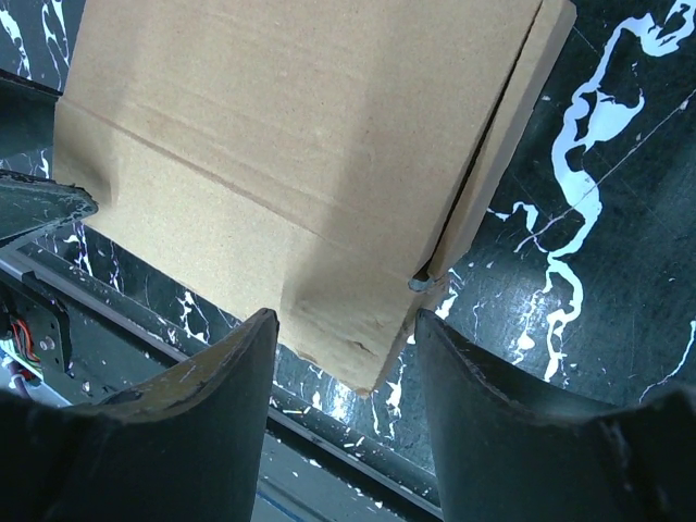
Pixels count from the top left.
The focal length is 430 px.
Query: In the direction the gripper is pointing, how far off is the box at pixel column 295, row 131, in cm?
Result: Approximately 4.4 cm.
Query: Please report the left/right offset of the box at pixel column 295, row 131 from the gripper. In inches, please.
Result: Left by 0.7 in.
